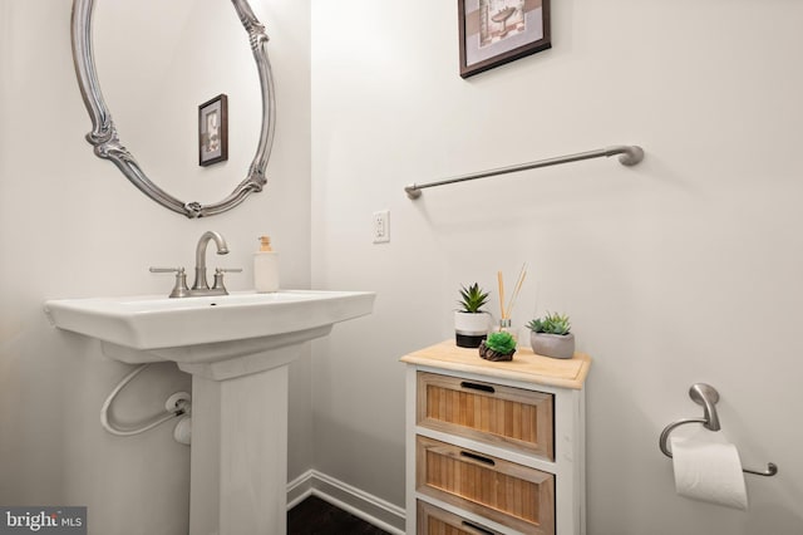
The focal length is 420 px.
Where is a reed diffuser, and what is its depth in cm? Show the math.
Position in the image: (511, 303)
Edges: (503, 330), (523, 264)
Span in the image = √((523 − 503)² + (330 − 264)²) = 69 px
Actual span ≈ 15.8 cm
Distance = focal length × actual span / span in the image = 420 × 15.8 / 69 = 96.2 cm
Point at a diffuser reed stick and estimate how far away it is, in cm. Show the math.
Position in the image: (516, 290)
Edges: (503, 318), (526, 263)
Span in the image = √((526 − 503)² + (318 − 263)²) = 60 px
Actual span ≈ 14.3 cm
Distance = focal length × actual span / span in the image = 420 × 14.3 / 60 = 100.1 cm
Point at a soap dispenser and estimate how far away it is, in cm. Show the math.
Position in the image: (265, 268)
Edges: (265, 236), (266, 291)
Span in the image = √((266 − 265)² + (291 − 236)²) = 55 px
Actual span ≈ 14.9 cm
Distance = focal length × actual span / span in the image = 420 × 14.9 / 55 = 113.8 cm
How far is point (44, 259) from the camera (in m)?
0.840
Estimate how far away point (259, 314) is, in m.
0.703
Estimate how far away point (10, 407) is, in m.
0.812
